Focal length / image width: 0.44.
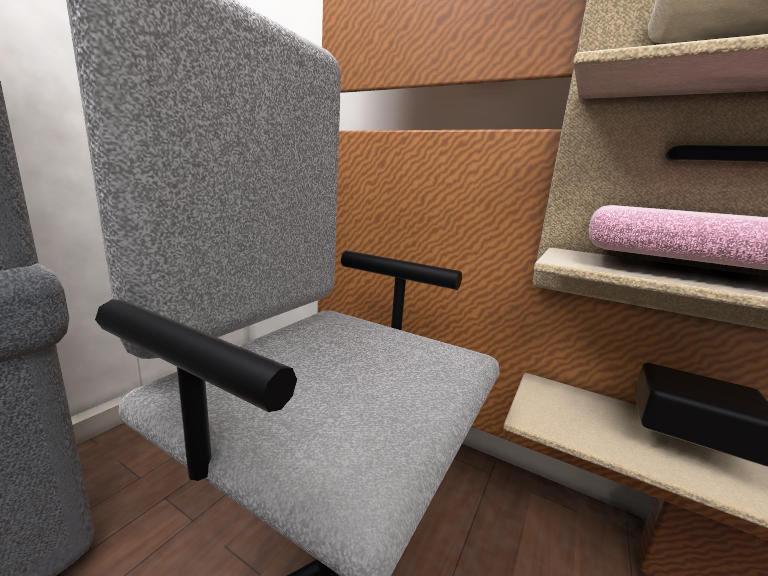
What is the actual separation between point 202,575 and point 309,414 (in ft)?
2.179

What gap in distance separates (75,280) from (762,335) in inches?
69.92

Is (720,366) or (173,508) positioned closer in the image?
(720,366)

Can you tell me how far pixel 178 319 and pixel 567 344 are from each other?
82.0 centimetres

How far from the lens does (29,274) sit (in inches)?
25.13

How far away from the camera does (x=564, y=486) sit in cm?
116.8

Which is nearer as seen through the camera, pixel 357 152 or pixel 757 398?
pixel 757 398

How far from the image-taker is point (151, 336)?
397 mm

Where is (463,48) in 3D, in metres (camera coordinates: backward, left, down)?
(-0.830, -0.185, -0.558)

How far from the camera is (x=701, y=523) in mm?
815

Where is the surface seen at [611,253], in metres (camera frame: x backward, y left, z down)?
(-0.746, -0.476, -0.072)

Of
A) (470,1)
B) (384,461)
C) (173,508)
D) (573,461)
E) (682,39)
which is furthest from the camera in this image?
(173,508)

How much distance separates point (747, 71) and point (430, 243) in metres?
0.637

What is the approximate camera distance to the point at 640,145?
68.5 centimetres

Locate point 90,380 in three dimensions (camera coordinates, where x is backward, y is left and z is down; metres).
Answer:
(-1.237, 1.019, 0.321)

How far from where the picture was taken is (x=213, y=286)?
586 millimetres

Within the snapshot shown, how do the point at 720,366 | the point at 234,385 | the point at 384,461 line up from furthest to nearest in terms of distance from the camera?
the point at 720,366 → the point at 384,461 → the point at 234,385

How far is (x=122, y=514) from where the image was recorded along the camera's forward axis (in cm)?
96.9

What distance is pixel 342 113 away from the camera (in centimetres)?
128.6

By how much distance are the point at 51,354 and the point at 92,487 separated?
1.942ft

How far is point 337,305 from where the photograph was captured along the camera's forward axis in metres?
1.186

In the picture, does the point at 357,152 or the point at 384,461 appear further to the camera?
the point at 357,152

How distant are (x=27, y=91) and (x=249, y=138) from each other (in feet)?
2.896
